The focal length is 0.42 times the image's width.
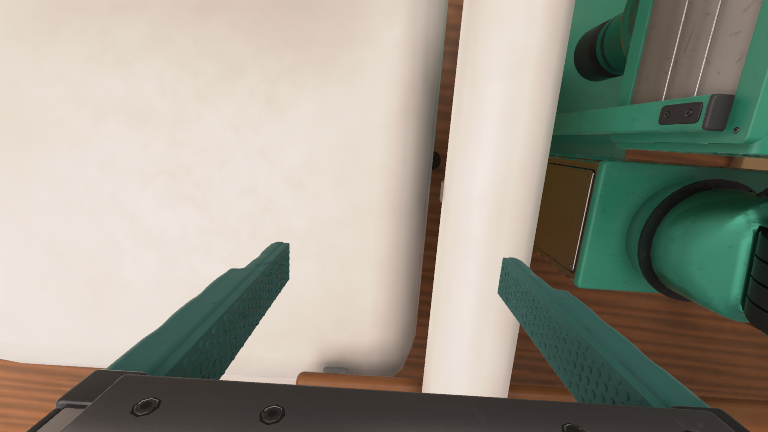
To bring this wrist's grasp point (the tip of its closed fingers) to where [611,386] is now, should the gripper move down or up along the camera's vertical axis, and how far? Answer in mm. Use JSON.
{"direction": "down", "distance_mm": 21}

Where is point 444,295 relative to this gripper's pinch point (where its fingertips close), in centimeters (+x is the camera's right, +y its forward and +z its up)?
(7.8, 26.2, -7.9)

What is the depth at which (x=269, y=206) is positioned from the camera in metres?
0.586

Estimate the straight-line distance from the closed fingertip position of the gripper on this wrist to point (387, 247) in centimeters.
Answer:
40.4

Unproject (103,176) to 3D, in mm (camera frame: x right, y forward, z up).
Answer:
(-483, 576, 68)

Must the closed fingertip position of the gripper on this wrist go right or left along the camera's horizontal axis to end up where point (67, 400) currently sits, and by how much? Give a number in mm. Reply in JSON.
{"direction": "left", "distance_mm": 78}

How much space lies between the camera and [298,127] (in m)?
0.557

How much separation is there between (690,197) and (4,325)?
1.176 meters

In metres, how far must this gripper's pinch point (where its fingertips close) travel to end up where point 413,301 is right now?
0.495

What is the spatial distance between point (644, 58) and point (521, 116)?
15.6cm

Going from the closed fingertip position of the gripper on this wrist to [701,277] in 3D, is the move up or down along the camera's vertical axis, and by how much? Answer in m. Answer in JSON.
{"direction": "down", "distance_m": 0.045}

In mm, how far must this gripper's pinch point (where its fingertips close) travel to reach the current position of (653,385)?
132

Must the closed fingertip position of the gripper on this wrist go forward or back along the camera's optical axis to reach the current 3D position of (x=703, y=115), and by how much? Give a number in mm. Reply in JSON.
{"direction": "forward", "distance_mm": 83}

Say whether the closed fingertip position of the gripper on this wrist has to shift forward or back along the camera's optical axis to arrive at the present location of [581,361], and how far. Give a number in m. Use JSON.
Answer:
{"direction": "back", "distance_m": 0.085}

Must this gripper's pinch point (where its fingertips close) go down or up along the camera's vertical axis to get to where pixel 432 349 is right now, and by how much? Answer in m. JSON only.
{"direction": "down", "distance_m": 0.169}

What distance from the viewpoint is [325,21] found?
52.2 centimetres

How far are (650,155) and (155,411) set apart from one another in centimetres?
160.0

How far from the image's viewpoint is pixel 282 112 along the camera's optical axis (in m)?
0.552

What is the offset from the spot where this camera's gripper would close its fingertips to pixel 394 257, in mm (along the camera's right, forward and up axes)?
(13, 411, -44)

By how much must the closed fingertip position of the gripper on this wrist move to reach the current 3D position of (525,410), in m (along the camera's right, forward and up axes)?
(0.023, -0.136, -0.008)
